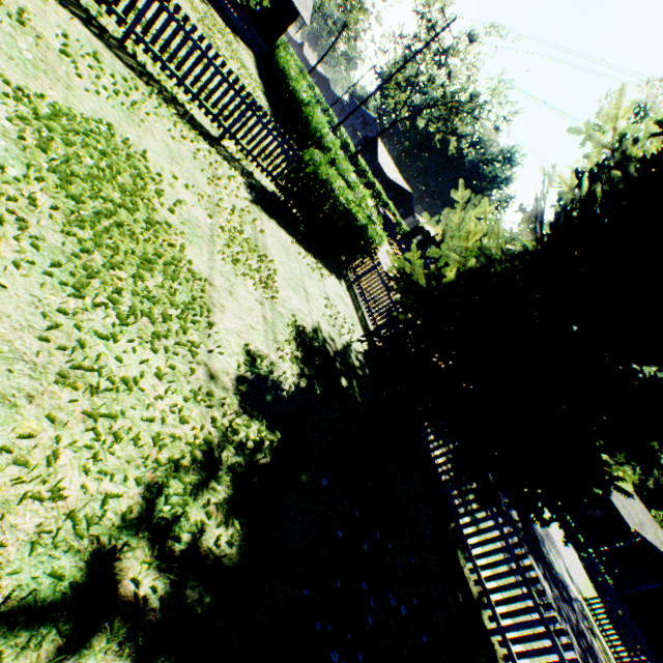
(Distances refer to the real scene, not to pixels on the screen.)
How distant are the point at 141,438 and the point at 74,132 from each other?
4.08 meters

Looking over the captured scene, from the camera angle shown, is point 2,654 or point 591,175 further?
point 591,175

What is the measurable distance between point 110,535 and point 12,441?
2.95 feet

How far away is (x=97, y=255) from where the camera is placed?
3543 millimetres

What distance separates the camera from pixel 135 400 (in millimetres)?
3021

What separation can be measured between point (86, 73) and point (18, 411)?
5758mm

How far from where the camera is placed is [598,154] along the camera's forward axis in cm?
647

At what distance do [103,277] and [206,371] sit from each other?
145cm

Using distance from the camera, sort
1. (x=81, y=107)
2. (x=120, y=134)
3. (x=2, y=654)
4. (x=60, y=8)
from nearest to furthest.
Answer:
(x=2, y=654) → (x=81, y=107) → (x=120, y=134) → (x=60, y=8)

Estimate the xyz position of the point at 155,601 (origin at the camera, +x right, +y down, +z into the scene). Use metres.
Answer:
(-1.25, 1.92, 2.35)

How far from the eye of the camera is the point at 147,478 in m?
2.75

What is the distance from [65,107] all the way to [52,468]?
15.1 ft

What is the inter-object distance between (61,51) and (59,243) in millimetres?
3953

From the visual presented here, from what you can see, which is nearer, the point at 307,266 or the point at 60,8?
the point at 60,8

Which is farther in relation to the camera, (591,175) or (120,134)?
(591,175)

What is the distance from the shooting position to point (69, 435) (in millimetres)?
2461

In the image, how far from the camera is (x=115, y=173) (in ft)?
14.6

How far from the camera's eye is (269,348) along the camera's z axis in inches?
211

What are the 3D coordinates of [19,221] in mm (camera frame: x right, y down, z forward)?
(-2834, -1001, 3008)

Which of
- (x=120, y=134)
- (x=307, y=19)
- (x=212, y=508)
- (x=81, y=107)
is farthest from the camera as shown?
(x=307, y=19)

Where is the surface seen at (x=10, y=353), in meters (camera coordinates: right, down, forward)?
(-2.35, 0.16, 2.43)

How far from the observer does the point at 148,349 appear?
343 cm

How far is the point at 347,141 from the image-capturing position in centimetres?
4950
